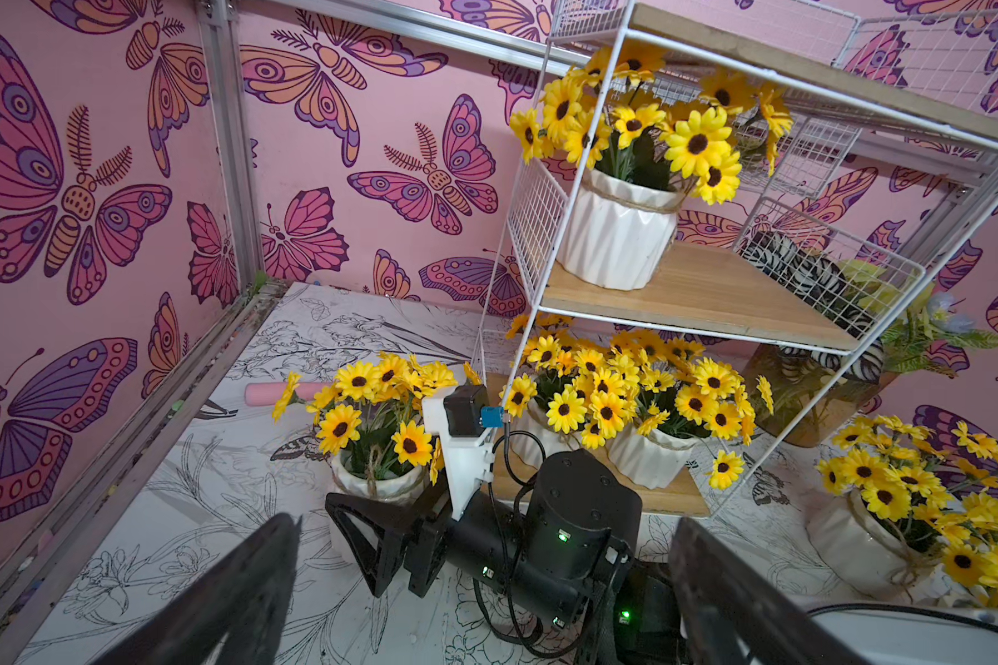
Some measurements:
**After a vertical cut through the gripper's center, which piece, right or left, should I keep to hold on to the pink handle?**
Left.

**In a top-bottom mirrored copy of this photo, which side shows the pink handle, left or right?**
Left.

